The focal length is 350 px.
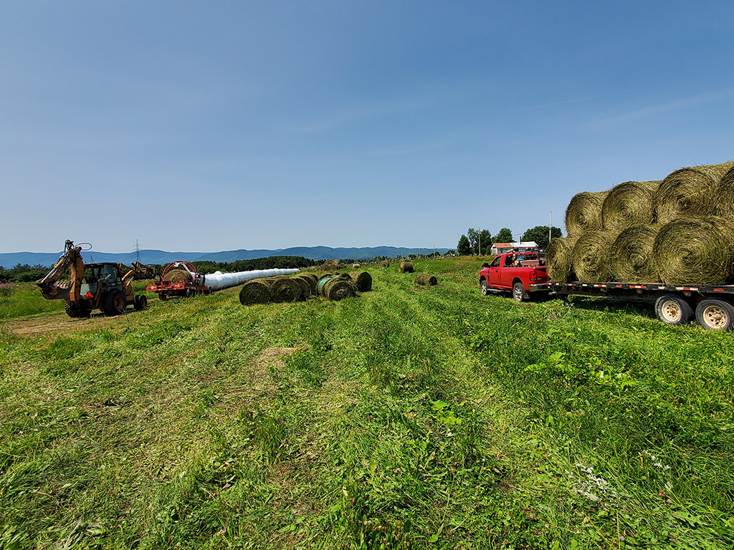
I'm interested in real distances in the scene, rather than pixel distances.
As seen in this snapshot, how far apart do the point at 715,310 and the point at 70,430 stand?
12.5 metres

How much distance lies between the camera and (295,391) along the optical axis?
5.50 m

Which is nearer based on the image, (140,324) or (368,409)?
(368,409)

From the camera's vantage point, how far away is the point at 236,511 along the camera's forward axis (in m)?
3.05

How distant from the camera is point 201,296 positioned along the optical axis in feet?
72.6

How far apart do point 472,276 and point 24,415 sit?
1024 inches

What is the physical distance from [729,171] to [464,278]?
62.9 feet

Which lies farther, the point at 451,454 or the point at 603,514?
the point at 451,454

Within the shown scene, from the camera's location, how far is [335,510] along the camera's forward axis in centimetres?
286

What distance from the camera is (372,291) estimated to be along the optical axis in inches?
760

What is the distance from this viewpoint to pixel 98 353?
26.8ft

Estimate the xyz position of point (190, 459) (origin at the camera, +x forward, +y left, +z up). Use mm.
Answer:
(3824, 1897, -2000)

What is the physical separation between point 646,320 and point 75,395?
12434mm

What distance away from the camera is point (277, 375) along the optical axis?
6224mm

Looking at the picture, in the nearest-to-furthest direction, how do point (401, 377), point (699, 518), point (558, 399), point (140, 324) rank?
point (699, 518) < point (558, 399) < point (401, 377) < point (140, 324)

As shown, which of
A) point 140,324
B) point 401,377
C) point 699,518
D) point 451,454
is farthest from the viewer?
point 140,324

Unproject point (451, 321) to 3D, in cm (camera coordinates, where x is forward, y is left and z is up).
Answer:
(951, -237, -130)

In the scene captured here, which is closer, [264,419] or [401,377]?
[264,419]

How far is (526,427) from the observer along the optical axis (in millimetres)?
3999

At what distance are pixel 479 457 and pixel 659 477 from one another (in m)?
1.54

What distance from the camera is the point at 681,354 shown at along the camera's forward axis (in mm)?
5748

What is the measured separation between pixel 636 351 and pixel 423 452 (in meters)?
4.81

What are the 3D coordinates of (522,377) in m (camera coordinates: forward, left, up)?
(5.28, -2.41, -1.59)
